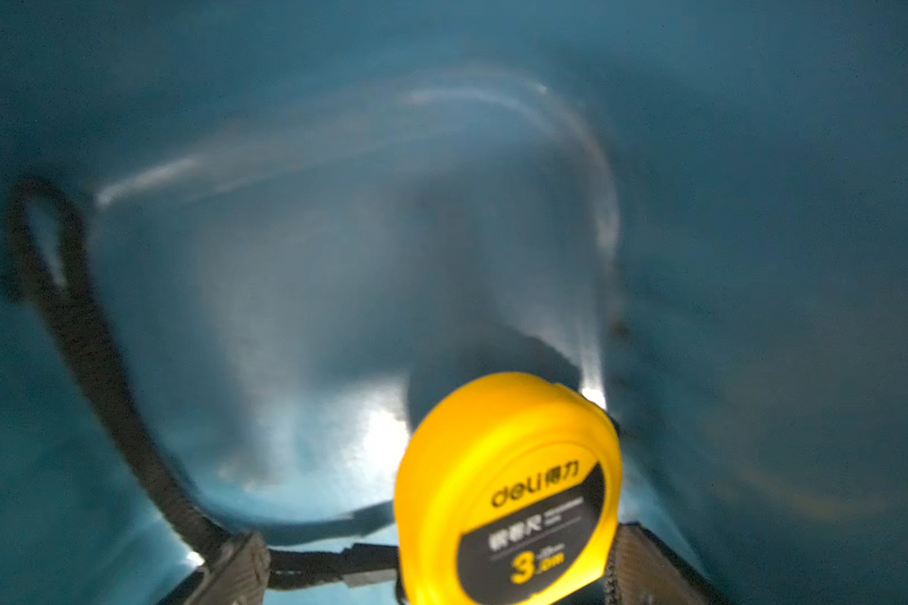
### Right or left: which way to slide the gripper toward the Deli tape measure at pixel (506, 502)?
Right

